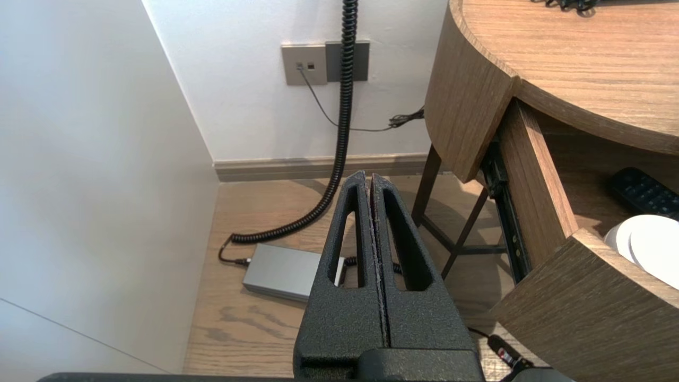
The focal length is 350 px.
The estimated depth of the point at (644, 255) from the camera is 25 cm.
The point at (397, 165) is farther from the camera than the point at (114, 227) by 46 cm.
In this image, the depth of the point at (219, 132) is roughly 82 cm.
The estimated depth of the point at (66, 178) from the camera is 39 cm.
In camera coordinates, the point at (217, 63) has a depth of 67 cm.
In this image, the depth of the point at (97, 241) is roughly 44 cm.
The distance from the point at (66, 178) to the point at (644, 255) is 56 cm.
